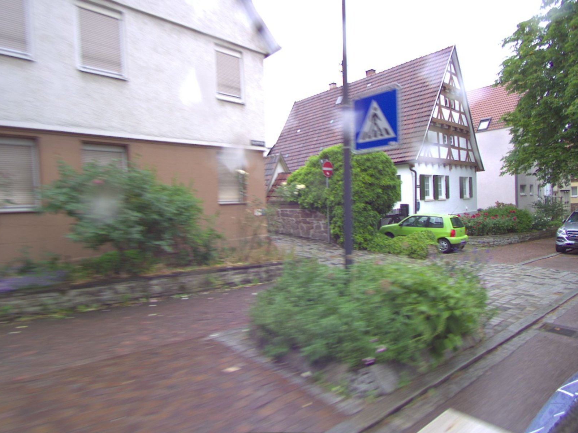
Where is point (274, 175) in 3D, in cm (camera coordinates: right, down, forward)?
(-73, -195, 1771)

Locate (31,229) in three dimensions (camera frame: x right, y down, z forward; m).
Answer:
(-4.64, 0.23, 6.36)

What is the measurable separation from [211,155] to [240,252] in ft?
8.29

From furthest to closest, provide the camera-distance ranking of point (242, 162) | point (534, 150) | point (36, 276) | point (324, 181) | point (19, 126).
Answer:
1. point (534, 150)
2. point (324, 181)
3. point (242, 162)
4. point (19, 126)
5. point (36, 276)

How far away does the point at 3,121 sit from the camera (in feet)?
19.7

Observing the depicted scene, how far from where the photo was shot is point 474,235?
16.6 meters

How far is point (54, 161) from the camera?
6.60 m

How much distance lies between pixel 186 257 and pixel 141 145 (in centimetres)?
261

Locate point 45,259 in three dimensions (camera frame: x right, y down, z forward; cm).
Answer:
(-426, 72, 617)

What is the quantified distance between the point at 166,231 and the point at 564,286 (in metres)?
8.17

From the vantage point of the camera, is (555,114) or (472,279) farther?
(555,114)

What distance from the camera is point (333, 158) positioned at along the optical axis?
1420 cm

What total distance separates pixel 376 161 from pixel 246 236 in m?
6.14

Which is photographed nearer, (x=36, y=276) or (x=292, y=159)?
(x=36, y=276)

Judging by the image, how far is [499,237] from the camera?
16.7 meters

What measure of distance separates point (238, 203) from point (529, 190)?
30.4 meters

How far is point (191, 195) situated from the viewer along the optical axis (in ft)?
23.7

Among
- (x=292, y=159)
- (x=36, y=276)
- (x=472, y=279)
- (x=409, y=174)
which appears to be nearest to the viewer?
(x=36, y=276)

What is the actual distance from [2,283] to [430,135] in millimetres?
19169

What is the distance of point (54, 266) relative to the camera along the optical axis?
6.28 meters

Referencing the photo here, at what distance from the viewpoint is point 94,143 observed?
7299 millimetres

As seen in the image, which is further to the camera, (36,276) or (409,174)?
(409,174)

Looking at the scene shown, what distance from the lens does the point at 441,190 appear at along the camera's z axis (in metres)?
21.1
